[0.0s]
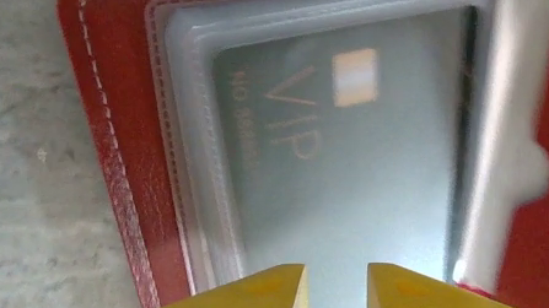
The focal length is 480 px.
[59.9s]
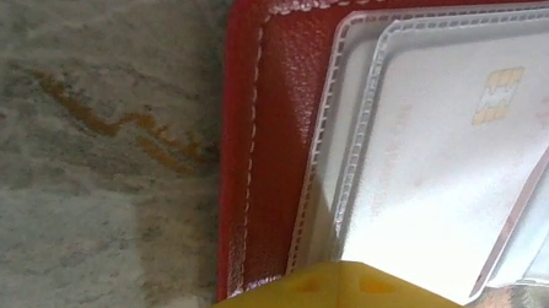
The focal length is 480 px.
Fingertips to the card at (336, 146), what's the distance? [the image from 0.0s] About 0.03 meters straight-line.
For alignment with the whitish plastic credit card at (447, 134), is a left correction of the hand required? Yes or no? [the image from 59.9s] No
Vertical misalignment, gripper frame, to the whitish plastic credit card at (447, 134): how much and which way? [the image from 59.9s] Around 0.03 meters up, I think.
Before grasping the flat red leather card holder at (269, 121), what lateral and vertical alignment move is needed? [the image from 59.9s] 0.01 meters left and 0.04 meters up to line up with the flat red leather card holder at (269, 121).
